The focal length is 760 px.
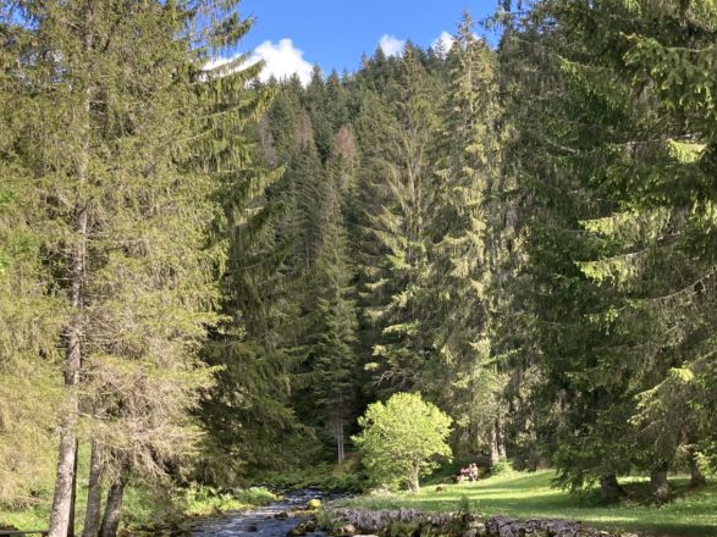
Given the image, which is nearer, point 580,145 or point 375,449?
point 580,145

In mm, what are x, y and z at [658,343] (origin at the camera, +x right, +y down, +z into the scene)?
(5976, 1523, 15884)

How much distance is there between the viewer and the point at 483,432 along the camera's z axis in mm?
41006

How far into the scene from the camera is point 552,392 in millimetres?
22139

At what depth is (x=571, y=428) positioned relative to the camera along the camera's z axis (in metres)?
20.8

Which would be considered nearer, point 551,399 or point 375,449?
point 551,399

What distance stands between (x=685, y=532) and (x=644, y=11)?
39.2 ft

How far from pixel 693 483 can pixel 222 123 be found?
1911 centimetres

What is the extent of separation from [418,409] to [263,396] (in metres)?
12.3

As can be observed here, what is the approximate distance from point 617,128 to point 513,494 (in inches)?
663

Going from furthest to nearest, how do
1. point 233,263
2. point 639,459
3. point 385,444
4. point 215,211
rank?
point 385,444
point 233,263
point 215,211
point 639,459

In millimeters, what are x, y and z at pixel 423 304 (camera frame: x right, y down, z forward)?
(3753, 2193, 46337)

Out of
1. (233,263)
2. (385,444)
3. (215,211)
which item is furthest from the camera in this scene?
(385,444)

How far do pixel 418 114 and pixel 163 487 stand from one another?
39.8 meters

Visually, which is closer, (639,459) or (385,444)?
(639,459)

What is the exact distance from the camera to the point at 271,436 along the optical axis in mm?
26168

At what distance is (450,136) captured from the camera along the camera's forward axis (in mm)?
43925

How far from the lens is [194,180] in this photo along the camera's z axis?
1977cm

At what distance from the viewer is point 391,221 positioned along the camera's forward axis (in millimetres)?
51290

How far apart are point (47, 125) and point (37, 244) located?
3.40 m

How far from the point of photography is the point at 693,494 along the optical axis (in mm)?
24024

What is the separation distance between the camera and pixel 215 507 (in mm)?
35128

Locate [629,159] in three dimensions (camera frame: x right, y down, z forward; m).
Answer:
(5.63, -2.28, 16.63)
